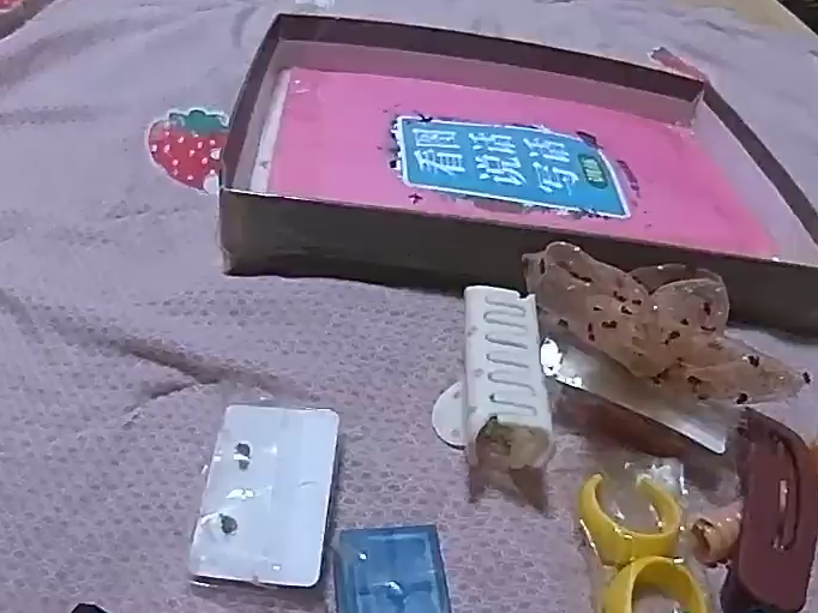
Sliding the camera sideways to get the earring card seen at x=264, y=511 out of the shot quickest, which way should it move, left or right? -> right
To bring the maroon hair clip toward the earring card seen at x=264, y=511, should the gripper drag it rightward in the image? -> no
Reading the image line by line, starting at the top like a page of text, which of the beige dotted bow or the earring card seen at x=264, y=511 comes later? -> the earring card
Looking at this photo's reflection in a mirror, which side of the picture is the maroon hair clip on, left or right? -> left
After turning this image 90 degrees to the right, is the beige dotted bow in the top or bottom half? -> bottom
